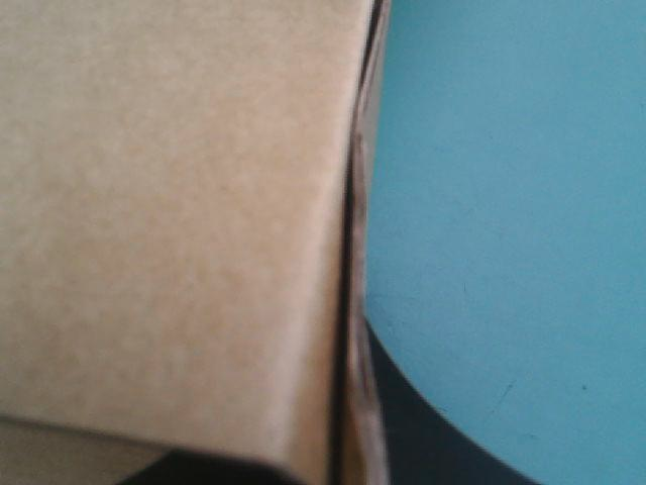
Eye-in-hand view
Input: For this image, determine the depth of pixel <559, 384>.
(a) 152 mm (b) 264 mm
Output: b
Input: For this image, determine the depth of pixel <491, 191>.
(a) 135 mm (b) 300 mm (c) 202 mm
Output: b
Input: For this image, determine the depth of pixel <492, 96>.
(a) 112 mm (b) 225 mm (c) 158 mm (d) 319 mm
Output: d
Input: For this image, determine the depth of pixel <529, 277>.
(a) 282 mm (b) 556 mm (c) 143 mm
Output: a
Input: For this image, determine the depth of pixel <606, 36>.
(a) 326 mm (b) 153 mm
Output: a
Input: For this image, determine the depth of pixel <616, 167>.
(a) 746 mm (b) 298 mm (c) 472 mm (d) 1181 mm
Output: b
